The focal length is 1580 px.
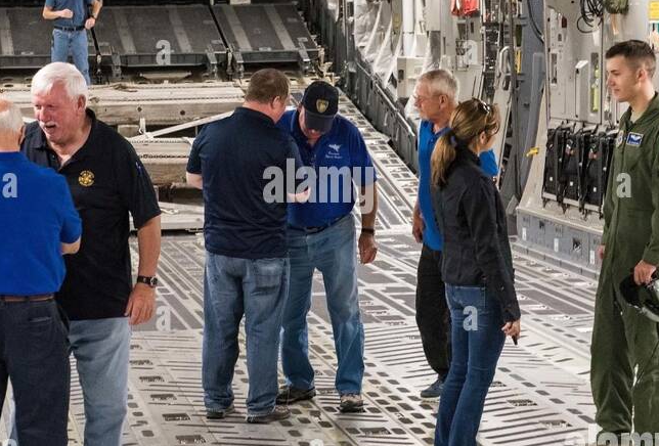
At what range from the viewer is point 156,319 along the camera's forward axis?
11.2 meters

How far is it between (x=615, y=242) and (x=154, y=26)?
13.8 m

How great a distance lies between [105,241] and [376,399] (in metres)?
3.04

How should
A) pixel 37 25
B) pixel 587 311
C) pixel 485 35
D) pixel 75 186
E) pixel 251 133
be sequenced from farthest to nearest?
pixel 37 25 → pixel 485 35 → pixel 587 311 → pixel 251 133 → pixel 75 186

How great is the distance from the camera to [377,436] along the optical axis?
800cm

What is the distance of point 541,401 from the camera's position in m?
8.71

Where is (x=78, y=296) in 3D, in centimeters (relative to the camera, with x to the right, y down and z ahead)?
(-98, 29, 616)

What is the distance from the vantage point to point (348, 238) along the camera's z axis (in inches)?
335

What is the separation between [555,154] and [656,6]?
80.3 inches

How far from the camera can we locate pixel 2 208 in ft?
18.3

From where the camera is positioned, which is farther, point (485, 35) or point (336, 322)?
point (485, 35)

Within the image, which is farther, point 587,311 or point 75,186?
point 587,311

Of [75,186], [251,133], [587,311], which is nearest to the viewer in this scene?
[75,186]

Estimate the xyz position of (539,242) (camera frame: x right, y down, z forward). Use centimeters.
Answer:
(187, 18, 1403)

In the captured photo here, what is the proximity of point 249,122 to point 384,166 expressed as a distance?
8943 millimetres

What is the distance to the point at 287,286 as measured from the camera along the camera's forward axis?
26.8 ft

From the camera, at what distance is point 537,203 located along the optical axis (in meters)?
14.3

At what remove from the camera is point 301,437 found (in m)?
8.01

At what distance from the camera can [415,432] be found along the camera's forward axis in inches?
319

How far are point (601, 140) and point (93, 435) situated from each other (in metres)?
7.28

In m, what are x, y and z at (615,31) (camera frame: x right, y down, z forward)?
(2.33, -1.56, 12.90)

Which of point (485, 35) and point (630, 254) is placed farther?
point (485, 35)

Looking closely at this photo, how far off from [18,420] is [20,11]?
15427mm
